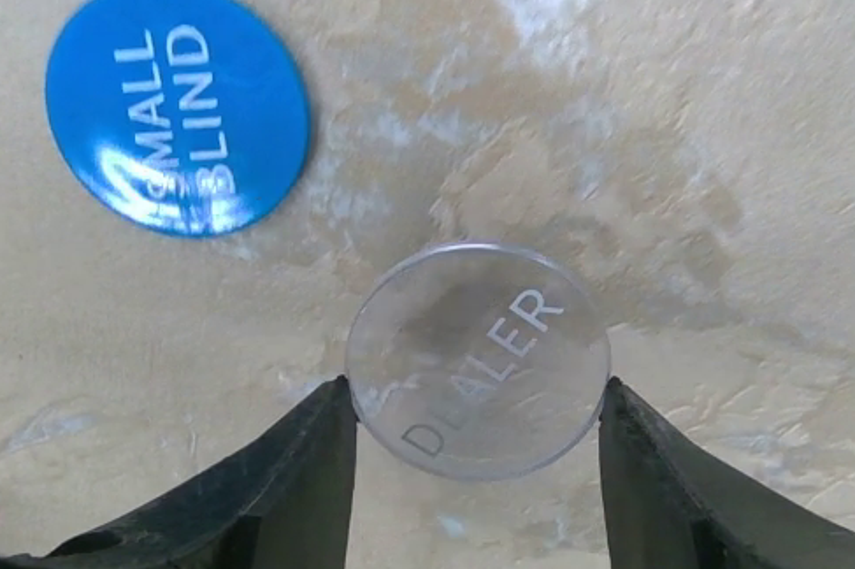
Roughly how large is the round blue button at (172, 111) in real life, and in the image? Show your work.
Real size ≈ 4.9 cm
Opposite edges: (92, 192), (262, 22)
Apparent size = √((262 - 92)² + (192 - 22)²) = 240 px
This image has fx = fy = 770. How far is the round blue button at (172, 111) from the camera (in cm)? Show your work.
Distance = focal length · real size / apparent size = 770 · 4.9 / 240 = 15.7 cm
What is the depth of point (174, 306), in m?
0.171
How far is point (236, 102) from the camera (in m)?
0.147
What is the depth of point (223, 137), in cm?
15.0
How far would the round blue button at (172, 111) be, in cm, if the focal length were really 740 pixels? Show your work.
Distance = focal length · real size / apparent size = 740 · 4.9 / 240 = 15.1 cm
